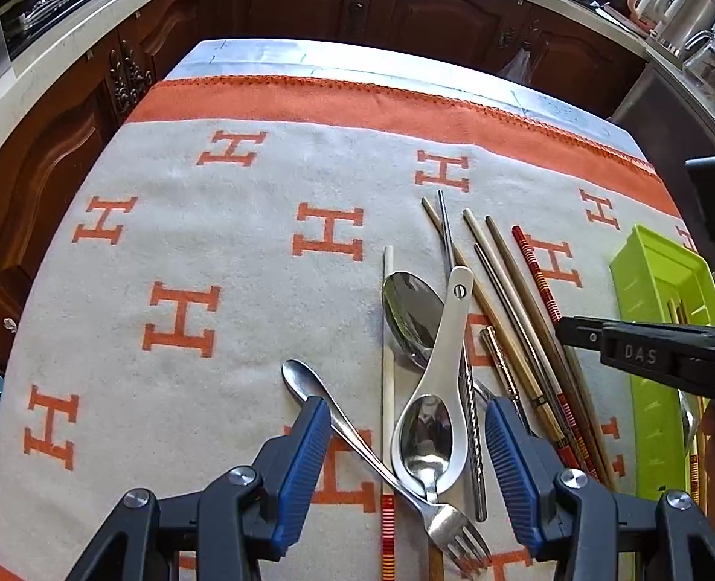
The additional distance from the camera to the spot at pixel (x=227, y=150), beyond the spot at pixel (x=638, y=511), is 220 millimeters.
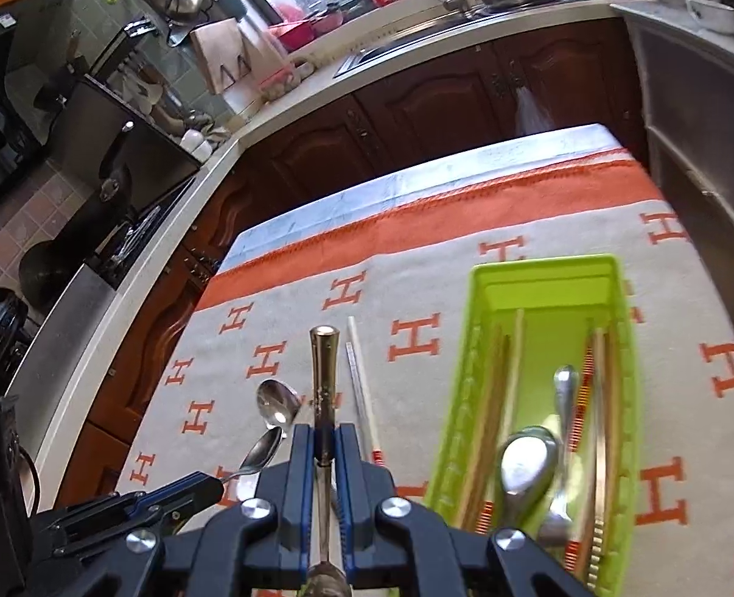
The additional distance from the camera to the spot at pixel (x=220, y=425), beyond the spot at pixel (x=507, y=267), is 93 millimeters.
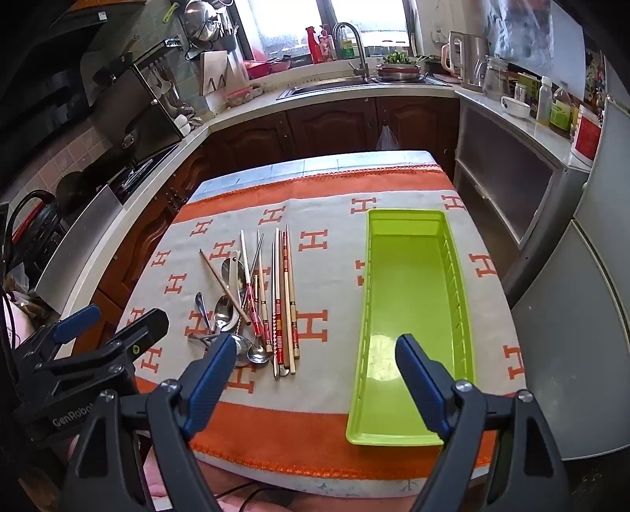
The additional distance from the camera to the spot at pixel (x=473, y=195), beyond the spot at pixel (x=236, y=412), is 563 millimeters.
